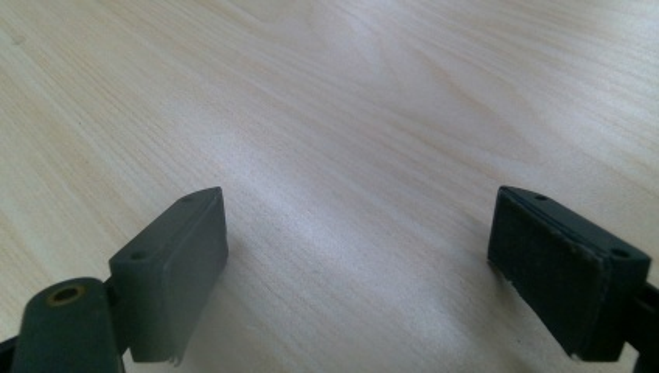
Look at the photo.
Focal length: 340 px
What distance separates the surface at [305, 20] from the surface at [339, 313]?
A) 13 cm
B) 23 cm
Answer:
A
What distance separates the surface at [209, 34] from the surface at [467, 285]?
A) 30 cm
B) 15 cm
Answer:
B
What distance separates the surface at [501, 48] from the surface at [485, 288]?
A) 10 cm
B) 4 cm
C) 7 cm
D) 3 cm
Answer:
A
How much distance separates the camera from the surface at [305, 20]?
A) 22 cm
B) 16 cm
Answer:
B
